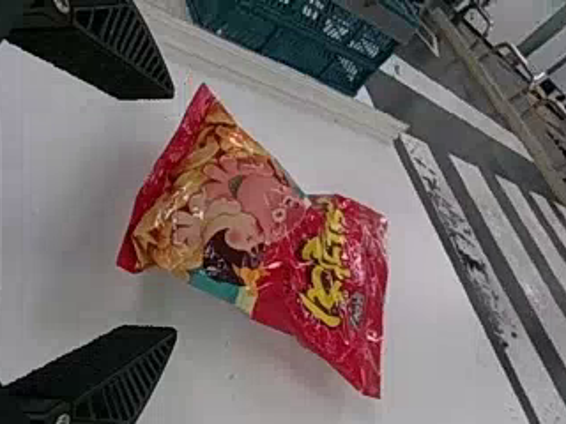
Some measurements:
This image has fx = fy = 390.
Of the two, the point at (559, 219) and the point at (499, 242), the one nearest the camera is the point at (499, 242).
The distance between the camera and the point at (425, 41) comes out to 5.46 meters.
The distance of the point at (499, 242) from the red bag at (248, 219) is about 3.07 meters.
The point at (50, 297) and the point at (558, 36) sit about 12.12 meters from each other.
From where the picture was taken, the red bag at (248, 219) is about 0.26 meters away.
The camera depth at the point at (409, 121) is 3.10 meters.
